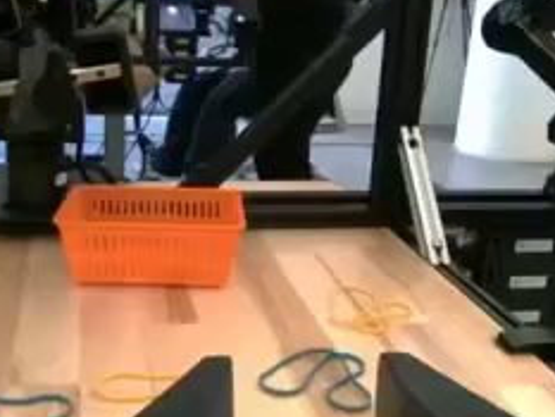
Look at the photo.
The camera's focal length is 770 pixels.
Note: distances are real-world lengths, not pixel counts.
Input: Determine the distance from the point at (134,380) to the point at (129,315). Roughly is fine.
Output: 10 cm.
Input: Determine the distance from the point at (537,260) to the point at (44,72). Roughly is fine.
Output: 58 cm.
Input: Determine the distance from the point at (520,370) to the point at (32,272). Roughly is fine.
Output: 40 cm.
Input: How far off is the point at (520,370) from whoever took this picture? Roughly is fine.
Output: 53 cm.
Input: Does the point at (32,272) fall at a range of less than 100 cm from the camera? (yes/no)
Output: Yes.
